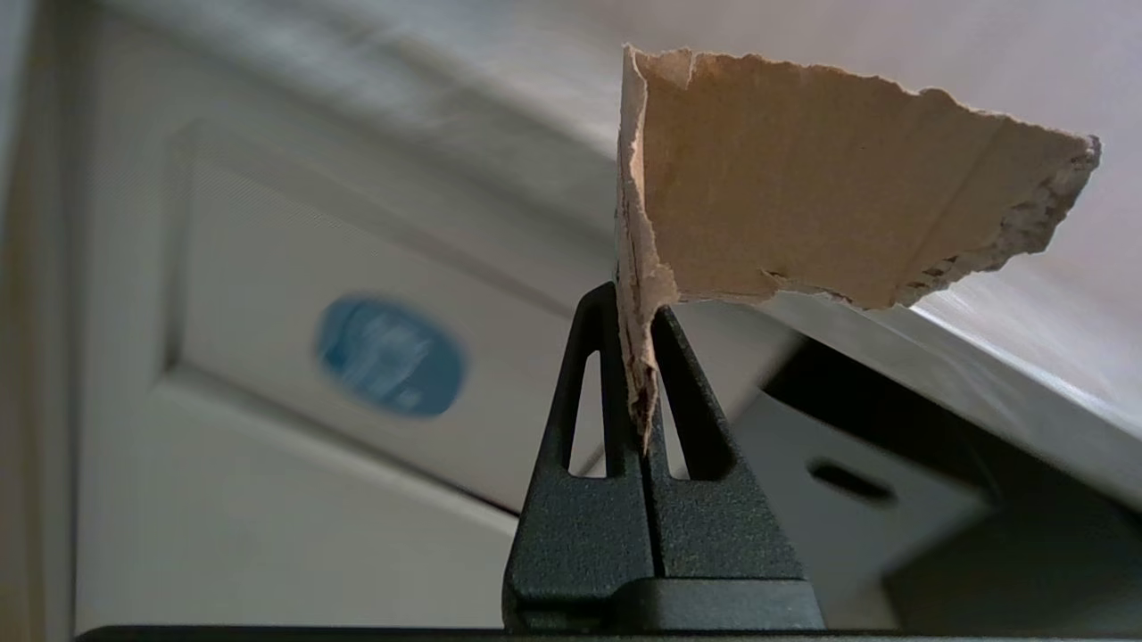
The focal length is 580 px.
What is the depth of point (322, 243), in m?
0.323
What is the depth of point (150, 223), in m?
0.322
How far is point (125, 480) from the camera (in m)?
0.447
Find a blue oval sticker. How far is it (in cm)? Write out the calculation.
Pixel: (389, 356)
Endpoints: (322, 322), (458, 390)
Size in the image = √((458 - 322)² + (390 - 322)²) = 152 px
Physical size ≈ 9.4 cm
Depth = focal length × physical size / size in the image = 580 × 9.4 / 152 = 35.9 cm
